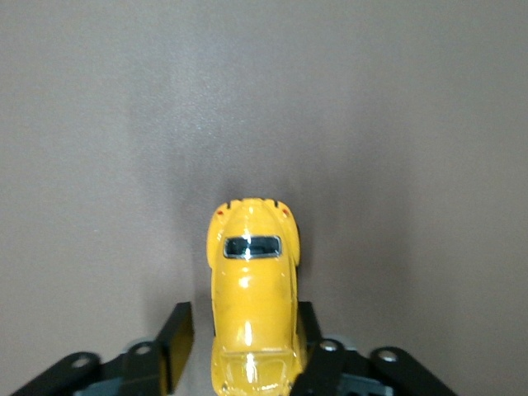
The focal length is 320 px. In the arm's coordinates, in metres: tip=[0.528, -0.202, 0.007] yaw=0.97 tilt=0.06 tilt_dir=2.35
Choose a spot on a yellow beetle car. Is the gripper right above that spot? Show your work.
Yellow beetle car: at (253, 247)
Going straight down, the gripper lands at: (244, 315)
Offset right in the image ≈ 0.005 m
Offset up in the image ≈ 0.040 m
Image right, in the arm's axes = (cos(yaw), sin(yaw)) = (cos(0.97), sin(0.97)) = (0.565, 0.825)
Image up, in the arm's axes = (-sin(yaw), cos(yaw)) = (-0.825, 0.565)
Move = offset right × image right + offset up × image up = 0.005 × (0.565, 0.825) + 0.040 × (-0.825, 0.565) = (-0.030, 0.027) m
New position = tip + move = (0.528, -0.202) + (-0.030, 0.027) = (0.498, -0.175) m
Distance to move = √((-0.030)² + 0.027²) = 0.040 m
Lined up (within 0.02 m)? 0.040 ≥ 0.02, so no
